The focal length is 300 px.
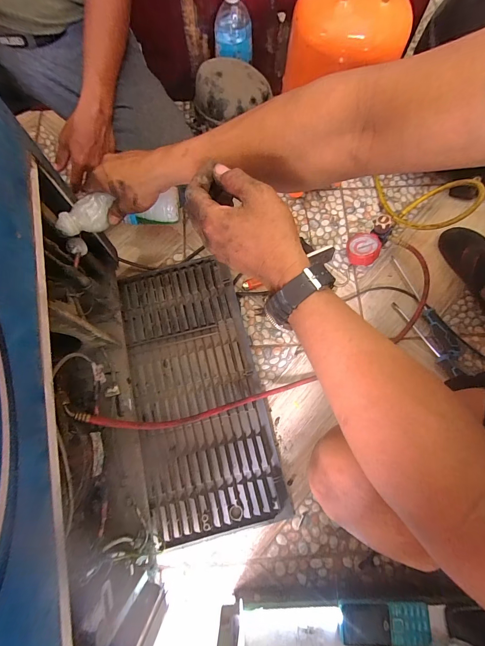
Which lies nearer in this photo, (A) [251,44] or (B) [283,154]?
(B) [283,154]

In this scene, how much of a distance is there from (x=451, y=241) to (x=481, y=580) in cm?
71.1

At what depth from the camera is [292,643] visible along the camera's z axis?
1.372ft

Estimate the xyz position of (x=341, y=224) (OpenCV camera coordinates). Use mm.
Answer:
(242, -241, 745)

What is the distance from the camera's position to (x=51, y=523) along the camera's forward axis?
237 millimetres

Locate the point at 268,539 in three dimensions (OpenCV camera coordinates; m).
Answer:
(0.047, 0.402, 0.549)

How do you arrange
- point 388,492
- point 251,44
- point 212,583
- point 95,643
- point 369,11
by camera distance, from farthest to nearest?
point 251,44, point 212,583, point 369,11, point 95,643, point 388,492

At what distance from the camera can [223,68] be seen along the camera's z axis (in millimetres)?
639

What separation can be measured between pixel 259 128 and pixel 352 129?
92 mm

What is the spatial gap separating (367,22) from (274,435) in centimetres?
69.2

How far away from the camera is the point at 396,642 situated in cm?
40.9

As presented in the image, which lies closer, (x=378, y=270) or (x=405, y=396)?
(x=405, y=396)

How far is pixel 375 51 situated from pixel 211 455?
0.722m

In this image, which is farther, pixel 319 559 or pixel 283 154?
pixel 319 559

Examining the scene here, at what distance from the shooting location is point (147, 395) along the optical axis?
61.1 cm

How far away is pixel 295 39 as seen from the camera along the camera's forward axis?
49.6cm

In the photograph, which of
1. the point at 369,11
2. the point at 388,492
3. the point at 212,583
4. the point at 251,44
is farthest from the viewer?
the point at 251,44

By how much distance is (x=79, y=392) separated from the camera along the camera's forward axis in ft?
1.703

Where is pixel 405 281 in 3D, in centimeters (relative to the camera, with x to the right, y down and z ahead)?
(37.5, -9.6, 69.9)

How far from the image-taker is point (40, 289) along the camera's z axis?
312 mm

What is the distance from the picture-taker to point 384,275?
0.706 m

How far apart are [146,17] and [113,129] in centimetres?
35.5
